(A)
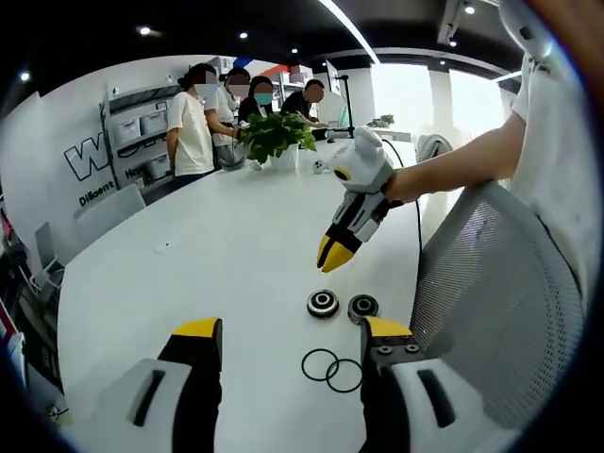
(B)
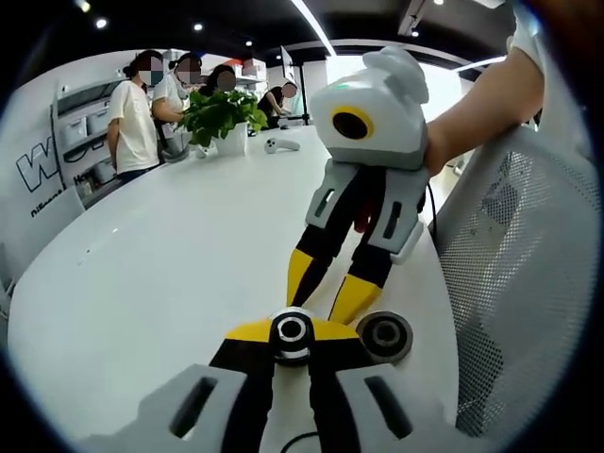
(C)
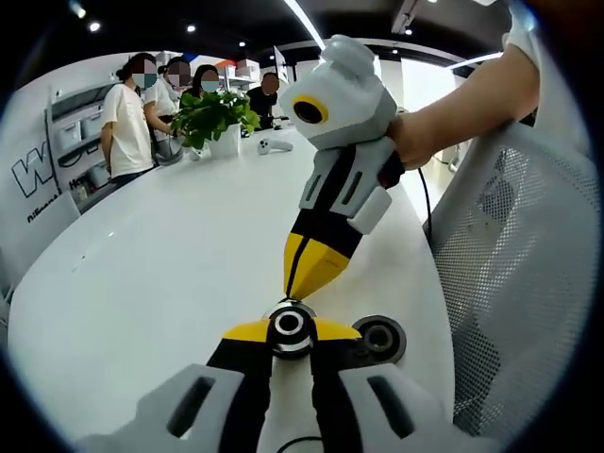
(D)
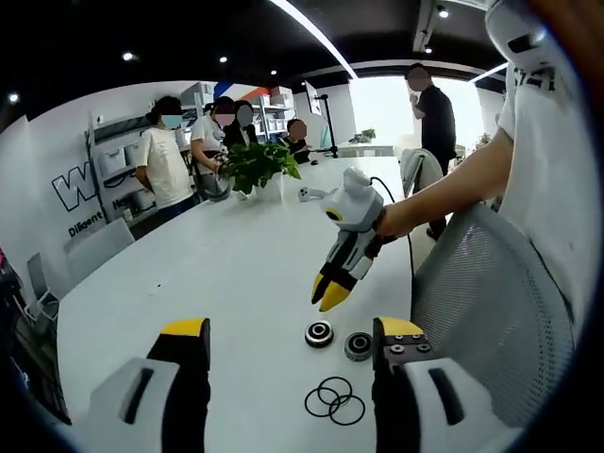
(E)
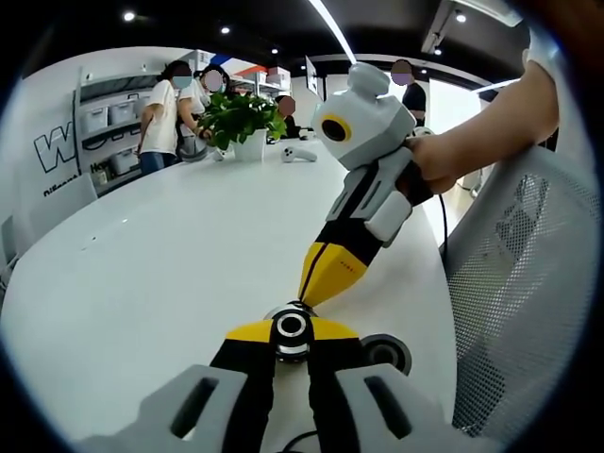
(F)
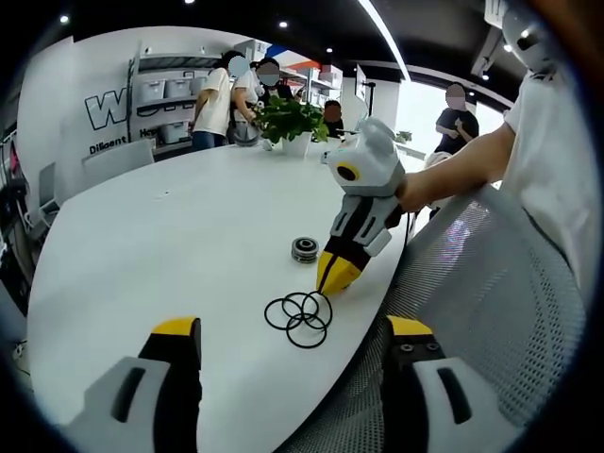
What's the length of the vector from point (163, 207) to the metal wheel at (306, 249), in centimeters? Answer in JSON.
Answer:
{"value_cm": 37.9}
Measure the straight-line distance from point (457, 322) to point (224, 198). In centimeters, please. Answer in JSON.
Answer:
{"value_cm": 51.0}
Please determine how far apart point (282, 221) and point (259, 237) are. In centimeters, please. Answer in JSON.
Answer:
{"value_cm": 7.0}
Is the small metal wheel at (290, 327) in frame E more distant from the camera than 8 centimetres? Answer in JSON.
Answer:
{"value": true}
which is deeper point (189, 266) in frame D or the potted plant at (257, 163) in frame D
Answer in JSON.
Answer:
{"value": "potted plant at (257, 163) in frame D"}
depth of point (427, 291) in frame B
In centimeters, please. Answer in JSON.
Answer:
{"value_cm": 15.2}
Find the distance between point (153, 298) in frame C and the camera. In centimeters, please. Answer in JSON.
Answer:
{"value_cm": 16.5}
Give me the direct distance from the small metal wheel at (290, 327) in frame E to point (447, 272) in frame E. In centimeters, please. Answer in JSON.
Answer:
{"value_cm": 21.3}
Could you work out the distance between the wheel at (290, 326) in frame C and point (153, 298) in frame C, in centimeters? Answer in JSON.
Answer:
{"value_cm": 16.1}
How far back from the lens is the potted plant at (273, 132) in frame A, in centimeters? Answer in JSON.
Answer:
{"value_cm": 79.7}
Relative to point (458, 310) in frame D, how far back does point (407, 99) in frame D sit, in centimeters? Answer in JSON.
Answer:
{"value_cm": 373.6}
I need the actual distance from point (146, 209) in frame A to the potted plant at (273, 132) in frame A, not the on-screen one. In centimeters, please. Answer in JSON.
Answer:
{"value_cm": 75.2}
